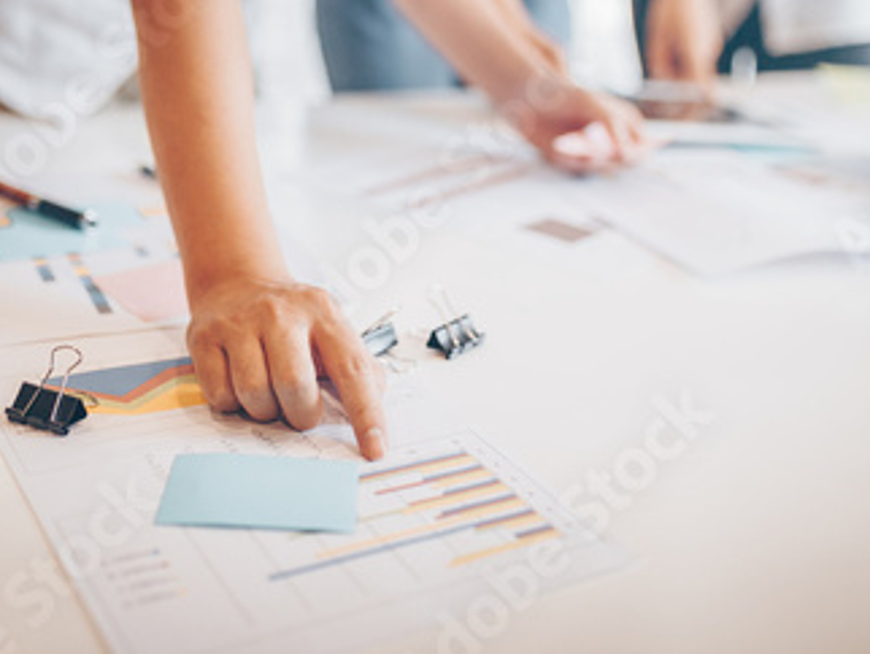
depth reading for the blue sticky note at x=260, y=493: 0.570m
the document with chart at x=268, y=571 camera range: 0.532m
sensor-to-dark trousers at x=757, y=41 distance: 1.577m
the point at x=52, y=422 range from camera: 0.595m
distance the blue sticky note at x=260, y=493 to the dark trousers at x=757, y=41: 1.117m
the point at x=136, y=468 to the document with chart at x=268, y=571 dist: 0.081m
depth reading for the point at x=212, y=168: 0.700m
